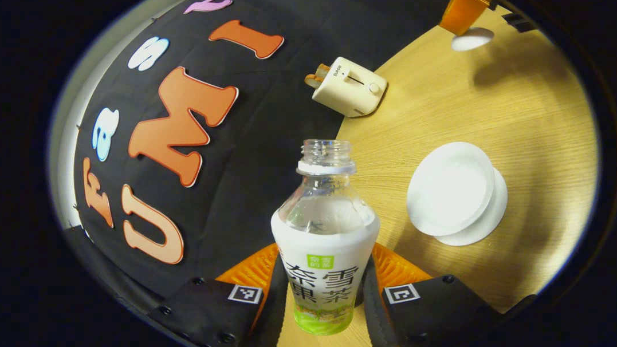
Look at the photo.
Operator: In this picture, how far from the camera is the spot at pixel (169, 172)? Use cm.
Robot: 47.7 cm, roughly.
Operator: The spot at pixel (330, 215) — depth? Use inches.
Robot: I'd estimate 3.5 in.
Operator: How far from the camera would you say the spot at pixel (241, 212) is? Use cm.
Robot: Roughly 54.7 cm.
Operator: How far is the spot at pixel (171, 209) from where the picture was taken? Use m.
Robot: Looks like 0.477 m.
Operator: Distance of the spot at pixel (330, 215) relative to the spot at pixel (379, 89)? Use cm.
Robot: Roughly 45.2 cm in a straight line.
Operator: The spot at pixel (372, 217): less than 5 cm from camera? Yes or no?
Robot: No
